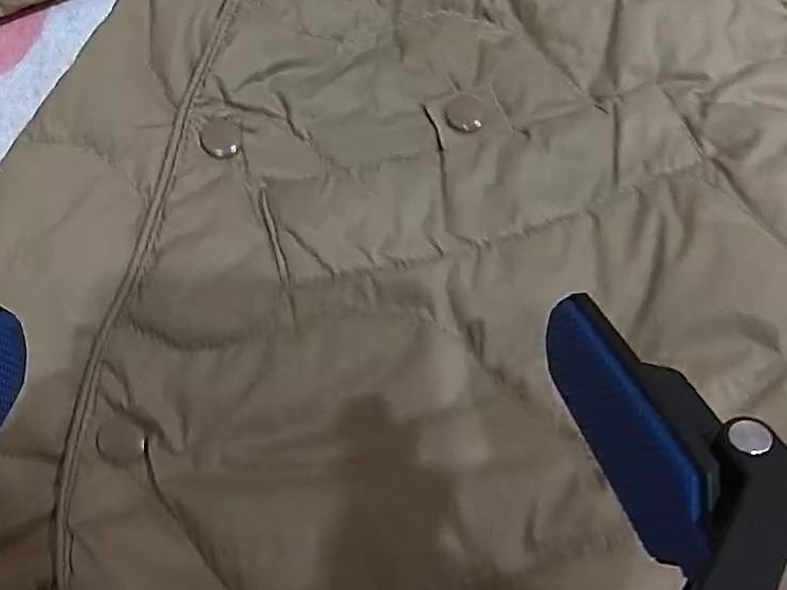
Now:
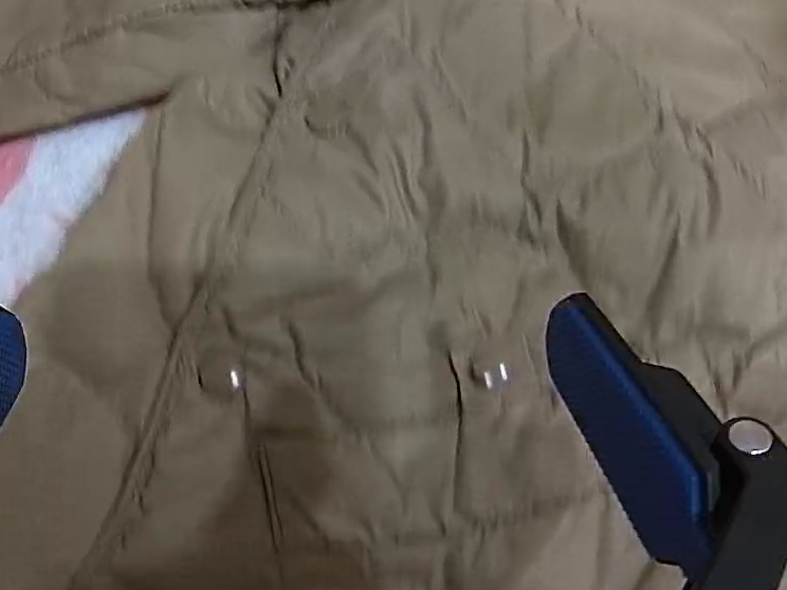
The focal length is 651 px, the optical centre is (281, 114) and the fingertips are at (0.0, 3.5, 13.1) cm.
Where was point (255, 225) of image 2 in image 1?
[239, 15]
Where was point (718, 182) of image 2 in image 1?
out of view
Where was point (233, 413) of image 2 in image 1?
[233, 167]
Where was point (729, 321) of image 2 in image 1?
[686, 68]
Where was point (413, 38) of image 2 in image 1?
out of view
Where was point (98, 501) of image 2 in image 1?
[118, 259]
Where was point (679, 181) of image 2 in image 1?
out of view
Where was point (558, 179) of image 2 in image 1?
out of view
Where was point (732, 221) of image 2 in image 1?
out of view
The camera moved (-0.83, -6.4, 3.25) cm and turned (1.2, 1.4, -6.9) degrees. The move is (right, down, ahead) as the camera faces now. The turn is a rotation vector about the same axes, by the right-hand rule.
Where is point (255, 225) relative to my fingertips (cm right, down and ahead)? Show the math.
In image 1: (239, 15)
Lens distortion: small
Without the rotation = (239, 15) rotated by (-1.2, -1.4, 6.9) degrees = (235, 23)
Parallax in y = 23 − 225 = -202 px
Pixels from centre = 23 − 114 = -91 px
Depth = (focal length × move down − pixels from centre × move ahead) ÷ parallax = (651 × (-6.4) − (-91) × 3.25) ÷ (-202) = (-4166.4 − (-295.75)) ÷ (-202) = -3870.65 ÷ (-202) = 19.2 cm
Right of the camera = (x − centre x) × depth ÷ focal length = (255 − 281) × 19.2 ÷ 651 = -0.8 cm
Down from the camera = (y − centre y) × depth ÷ focal length = (225 − 114) × 19.2 ÷ 651 = 3.3 cm
Offset = (right, down, depth) − fingertips = (-0.8, 3.3, 19.2) − (0.0, 3.5, 13.1) = (-0.8, -0.2, 6.1) cm
Between the fingers? no
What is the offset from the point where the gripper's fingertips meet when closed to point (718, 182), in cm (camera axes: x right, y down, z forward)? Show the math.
In image 1: out of view, so can't triangulate
Depth by eye ≈ 19.8 cm
Right of the camera ≈ 16.0 cm
Down from the camera ≈ 2.5 cm
Offset = (right, down, depth) − fingertips = (16.0, 2.5, 19.8) − (0.0, 3.5, 13.1) = (16.0, -1.0, 6.7) cm
Between the fingers? no
